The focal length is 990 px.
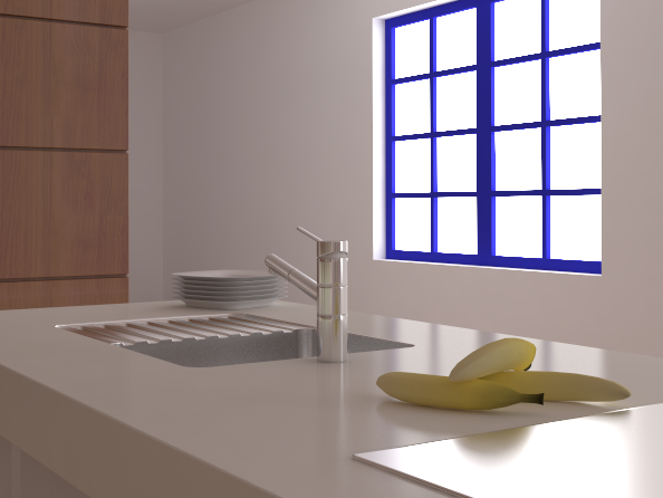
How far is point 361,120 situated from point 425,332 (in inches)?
169

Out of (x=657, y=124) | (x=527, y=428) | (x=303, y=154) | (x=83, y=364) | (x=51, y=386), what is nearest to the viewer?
(x=527, y=428)

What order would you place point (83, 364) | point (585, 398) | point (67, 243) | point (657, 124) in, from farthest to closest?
point (657, 124) → point (67, 243) → point (83, 364) → point (585, 398)

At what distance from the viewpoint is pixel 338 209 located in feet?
20.2

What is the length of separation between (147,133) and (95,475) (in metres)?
7.38

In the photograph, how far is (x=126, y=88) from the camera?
316cm

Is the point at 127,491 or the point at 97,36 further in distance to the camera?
the point at 97,36

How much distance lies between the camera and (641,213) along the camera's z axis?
4.26 meters

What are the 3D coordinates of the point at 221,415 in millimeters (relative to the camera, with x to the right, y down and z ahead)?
(-116, 175, 1046)

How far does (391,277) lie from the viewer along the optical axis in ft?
18.8

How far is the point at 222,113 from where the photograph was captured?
7416 millimetres

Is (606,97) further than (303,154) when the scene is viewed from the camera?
No

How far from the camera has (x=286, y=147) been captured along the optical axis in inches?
262

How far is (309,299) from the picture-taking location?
21.2 ft

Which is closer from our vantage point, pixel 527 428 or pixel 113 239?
pixel 527 428

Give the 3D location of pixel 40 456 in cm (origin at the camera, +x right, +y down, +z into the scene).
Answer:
(-36, 26, 124)

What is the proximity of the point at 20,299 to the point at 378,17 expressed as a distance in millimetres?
3408

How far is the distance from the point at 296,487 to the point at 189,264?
7244 mm

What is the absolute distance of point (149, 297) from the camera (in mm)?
8303

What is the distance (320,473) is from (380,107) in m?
5.16

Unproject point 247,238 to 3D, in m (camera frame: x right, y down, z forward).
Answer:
(-0.61, -0.08, 7.14)

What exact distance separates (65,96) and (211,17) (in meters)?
4.67

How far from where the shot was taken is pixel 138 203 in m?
8.23
